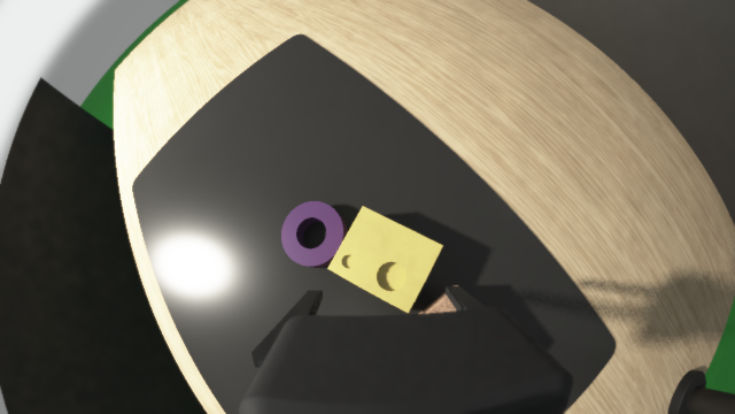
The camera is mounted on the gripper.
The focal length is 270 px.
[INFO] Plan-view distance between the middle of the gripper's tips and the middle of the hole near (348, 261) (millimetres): 46 millimetres
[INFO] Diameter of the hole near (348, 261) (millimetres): 12 millimetres
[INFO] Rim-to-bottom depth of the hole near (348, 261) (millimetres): 3 millimetres
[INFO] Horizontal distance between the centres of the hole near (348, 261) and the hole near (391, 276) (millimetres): 40 millimetres
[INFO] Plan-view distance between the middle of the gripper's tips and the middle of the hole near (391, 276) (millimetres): 13 millimetres
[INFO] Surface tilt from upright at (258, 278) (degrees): 90 degrees
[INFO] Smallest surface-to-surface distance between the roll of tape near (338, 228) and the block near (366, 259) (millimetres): 5 millimetres
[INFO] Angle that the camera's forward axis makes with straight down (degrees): 19 degrees
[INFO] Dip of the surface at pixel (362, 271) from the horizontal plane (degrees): 0 degrees
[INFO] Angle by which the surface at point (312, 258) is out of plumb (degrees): 90 degrees
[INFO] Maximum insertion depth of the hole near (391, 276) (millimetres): 6 millimetres
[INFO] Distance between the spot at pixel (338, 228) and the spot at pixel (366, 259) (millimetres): 48 millimetres
